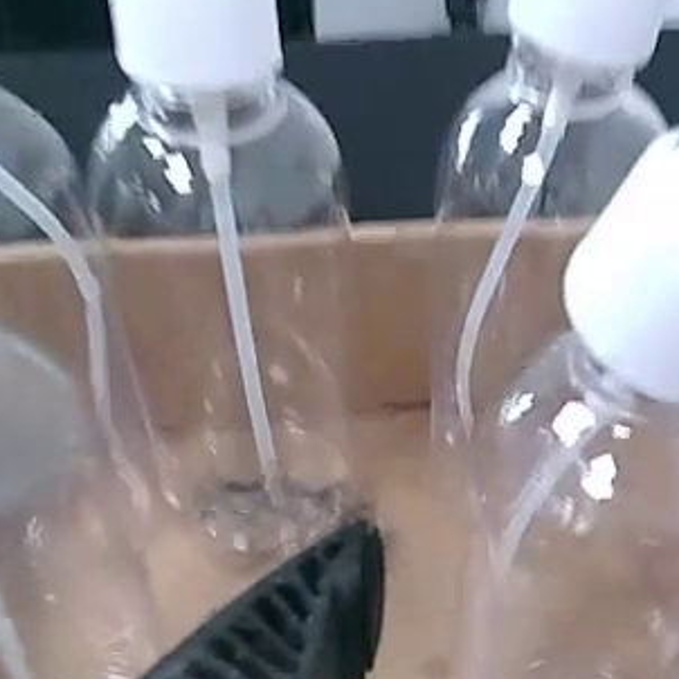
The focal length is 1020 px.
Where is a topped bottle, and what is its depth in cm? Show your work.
Position in the image: (216, 171)
Edge pixels: (112, 240), (340, 171)
Size in pixels = sqrt((340 - 112)**2 + (240 - 171)**2) = 238 px
Physical size ~ 3.9 cm
Distance = focal length * physical size / size in pixels = 1020 * 3.9 / 238 = 16.7 cm
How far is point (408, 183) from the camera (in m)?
0.305
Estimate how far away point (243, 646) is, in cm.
10.2
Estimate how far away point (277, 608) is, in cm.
10.9
